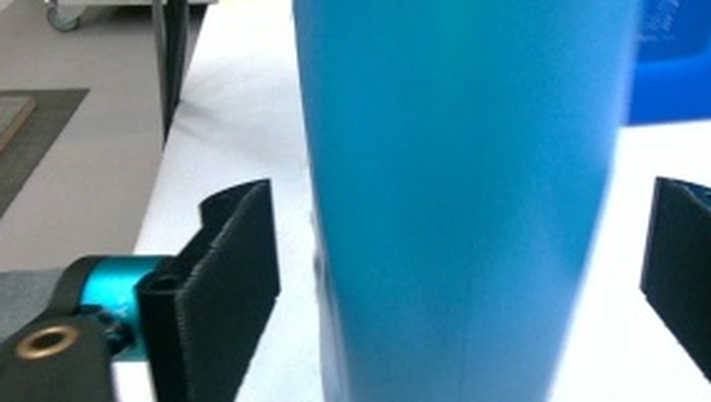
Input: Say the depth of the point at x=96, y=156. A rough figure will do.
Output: about 57 inches
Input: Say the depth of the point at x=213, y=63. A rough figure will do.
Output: about 15 inches
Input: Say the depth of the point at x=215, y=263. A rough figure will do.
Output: about 3 inches
